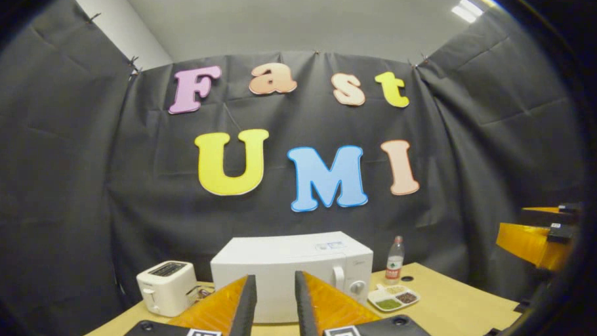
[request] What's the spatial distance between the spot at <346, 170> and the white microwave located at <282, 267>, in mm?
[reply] The distance is about 637 mm.
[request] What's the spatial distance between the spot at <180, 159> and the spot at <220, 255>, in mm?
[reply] The distance is about 582 mm.
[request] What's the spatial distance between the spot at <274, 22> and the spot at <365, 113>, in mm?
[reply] The distance is about 1836 mm.
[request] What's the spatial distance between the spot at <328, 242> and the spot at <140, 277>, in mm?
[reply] The distance is about 612 mm.
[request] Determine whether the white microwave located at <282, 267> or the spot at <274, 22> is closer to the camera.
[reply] That would be the white microwave located at <282, 267>.
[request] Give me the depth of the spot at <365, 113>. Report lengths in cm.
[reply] The camera is 109 cm from the spot at <365, 113>.
